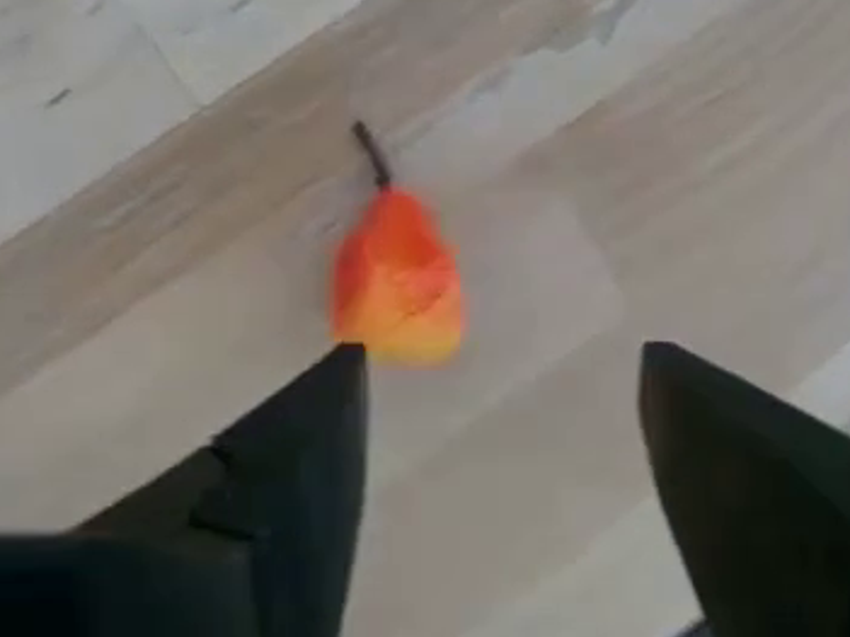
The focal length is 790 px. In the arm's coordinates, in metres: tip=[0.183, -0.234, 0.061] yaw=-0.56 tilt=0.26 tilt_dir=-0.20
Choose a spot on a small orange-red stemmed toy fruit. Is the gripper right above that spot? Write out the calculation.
Small orange-red stemmed toy fruit: at (398, 308)
Going straight down, the gripper lands at: (412, 259)
Error right in the picture ≈ -0.004 m
Error up in the picture ≈ -0.008 m
Picture right, in the arm's axes = (cos(yaw), sin(yaw)) = (cos(-0.56), sin(-0.56)) = (0.847, -0.531)
Picture up, in the arm's axes = (-sin(yaw), cos(yaw)) = (0.531, 0.847)
Move = error right × picture right + error up × picture up = -0.004 × (0.847, -0.531) + (-0.008) × (0.531, 0.847) = (-0.008, -0.005) m
Target = tip + move = (0.183, -0.234) + (-0.008, -0.005) = (0.175, -0.239) m
Length of the move = √((-0.008)² + (-0.005)²) = 0.009 m
Lined up (within 0.02 m)? 0.009 < 0.02, so yes
